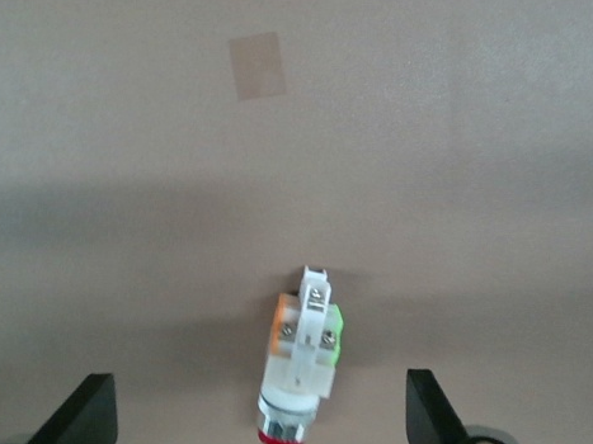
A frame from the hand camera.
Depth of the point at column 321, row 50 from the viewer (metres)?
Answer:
Estimated at 0.230 m.
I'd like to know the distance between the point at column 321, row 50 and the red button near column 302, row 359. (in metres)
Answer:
My estimate is 0.143 m.
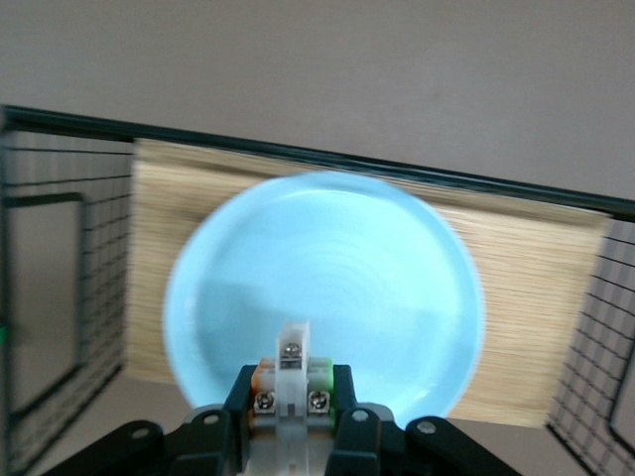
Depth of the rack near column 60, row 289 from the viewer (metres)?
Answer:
Estimated at 0.405 m.
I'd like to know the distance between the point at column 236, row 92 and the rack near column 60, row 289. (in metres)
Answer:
My estimate is 0.278 m.
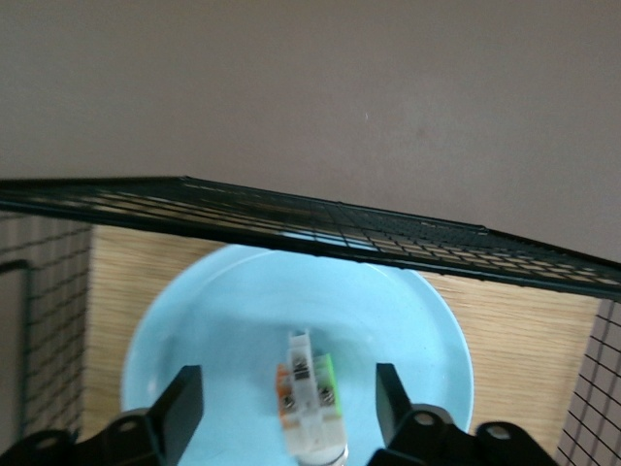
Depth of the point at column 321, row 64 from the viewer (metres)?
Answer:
Estimated at 0.341 m.
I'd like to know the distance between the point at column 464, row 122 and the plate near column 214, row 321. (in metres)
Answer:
My estimate is 0.291 m.
